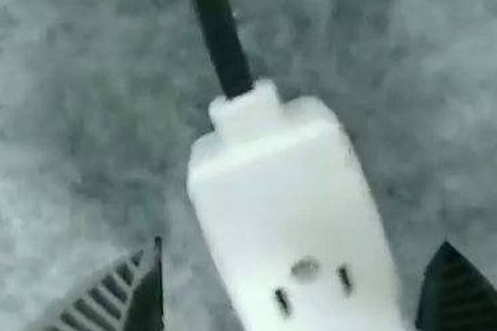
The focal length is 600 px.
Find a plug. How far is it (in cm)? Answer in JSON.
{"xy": [282, 201], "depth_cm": 10.4}
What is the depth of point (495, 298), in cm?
10.6
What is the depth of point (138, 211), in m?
0.12
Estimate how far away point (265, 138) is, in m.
0.10
